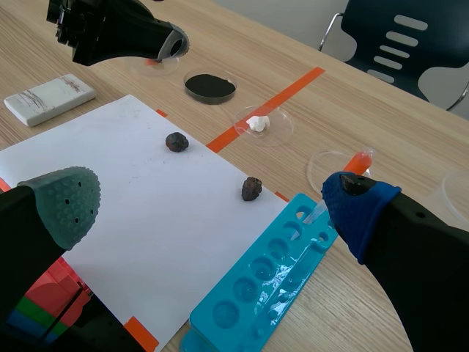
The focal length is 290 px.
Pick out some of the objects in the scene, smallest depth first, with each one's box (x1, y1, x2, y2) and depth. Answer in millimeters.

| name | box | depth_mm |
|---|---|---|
| blue test tube rack | [180, 194, 337, 352] | 198 |
| white paper sheet | [0, 96, 286, 351] | 316 |
| dark brown rock | [241, 177, 262, 201] | 333 |
| dark brown rock | [166, 132, 189, 153] | 368 |
| clear plastic cup | [422, 170, 469, 231] | 384 |
| white chalk piece | [4, 74, 97, 127] | 387 |
| clear petri dish | [306, 151, 372, 194] | 396 |
| white chalk piece | [247, 116, 270, 133] | 416 |
| clear petri dish | [231, 106, 294, 147] | 434 |
| clear petri dish | [184, 67, 237, 105] | 477 |
| clear petri dish | [125, 56, 180, 77] | 493 |
| black chair | [319, 0, 469, 100] | 1029 |

